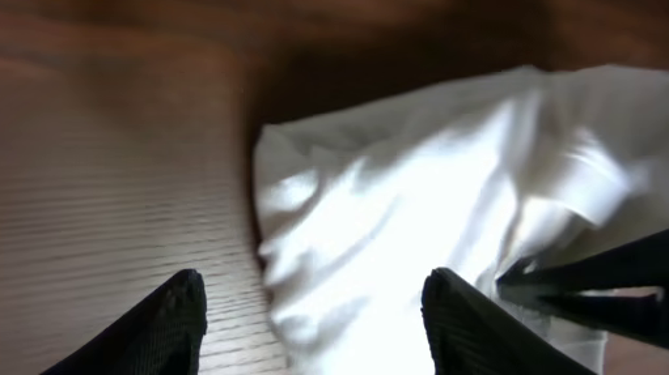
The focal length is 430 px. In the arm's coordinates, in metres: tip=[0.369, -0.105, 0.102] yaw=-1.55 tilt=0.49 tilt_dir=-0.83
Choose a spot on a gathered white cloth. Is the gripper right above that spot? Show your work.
Gathered white cloth: pixel (453, 177)
Going straight down, the gripper lands at: (224, 182)
Error right in the picture: about 0.098 m
Error up in the picture: about 0.004 m
Picture right, in the arm's axes = (cos(yaw), sin(yaw)) = (cos(-1.55), sin(-1.55)) = (0.021, -1.000)
Picture up, in the arm's axes = (-sin(yaw), cos(yaw)) = (1.000, 0.021)
Move = error right * picture right + error up * picture up = 0.098 * (0.021, -1.000) + 0.004 * (1.000, 0.021) = (0.006, -0.098) m
New position = tip + move = (0.369, -0.105) + (0.006, -0.098) = (0.375, -0.203) m
Length of the move = sqrt(0.006^2 + (-0.098)^2) = 0.098 m
Lined up (within 0.02 m)? 0.098 >= 0.02, so no
